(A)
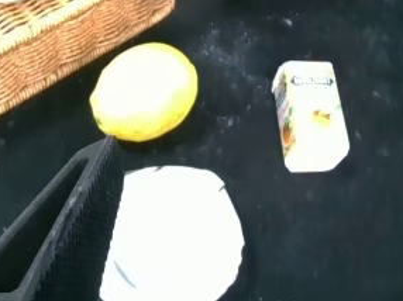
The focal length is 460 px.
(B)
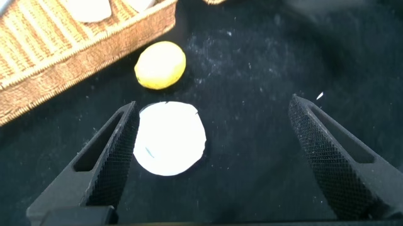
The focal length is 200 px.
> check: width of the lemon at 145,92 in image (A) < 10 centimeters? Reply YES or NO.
YES.
